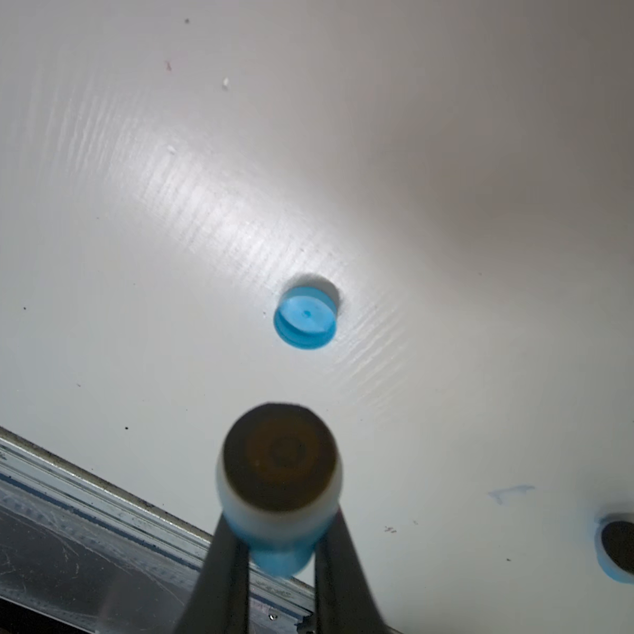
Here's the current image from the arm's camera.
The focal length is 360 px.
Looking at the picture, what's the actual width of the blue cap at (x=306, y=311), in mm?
25 millimeters
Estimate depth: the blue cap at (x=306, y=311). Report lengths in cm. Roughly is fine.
14 centimeters
